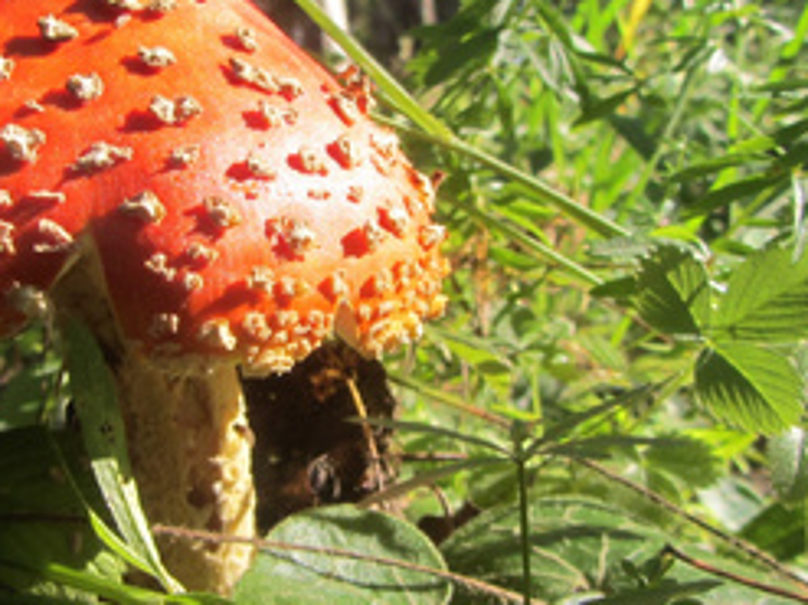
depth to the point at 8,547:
22.5 centimeters
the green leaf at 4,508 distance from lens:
22.7 centimeters
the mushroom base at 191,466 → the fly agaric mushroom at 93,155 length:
5.7 centimeters
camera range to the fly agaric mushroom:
21.3 centimeters
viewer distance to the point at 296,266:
21.6 centimeters
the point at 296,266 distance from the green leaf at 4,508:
5.5 centimeters
